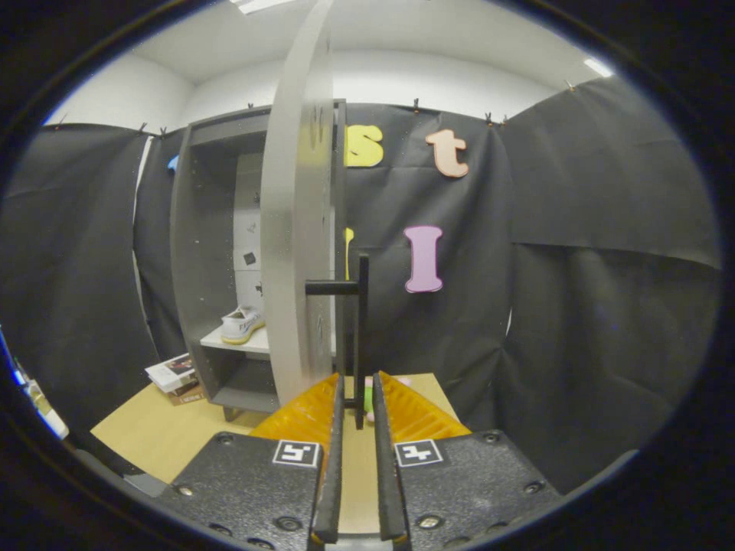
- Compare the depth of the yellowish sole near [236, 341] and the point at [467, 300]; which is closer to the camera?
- the yellowish sole near [236, 341]
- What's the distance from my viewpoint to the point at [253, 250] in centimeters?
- 71.5 cm
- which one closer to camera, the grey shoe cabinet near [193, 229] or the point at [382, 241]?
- the grey shoe cabinet near [193, 229]
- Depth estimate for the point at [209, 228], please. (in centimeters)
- 56.9 cm
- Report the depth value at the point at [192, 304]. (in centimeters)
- 49.3 cm
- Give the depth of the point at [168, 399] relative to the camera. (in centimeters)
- 56.2 cm
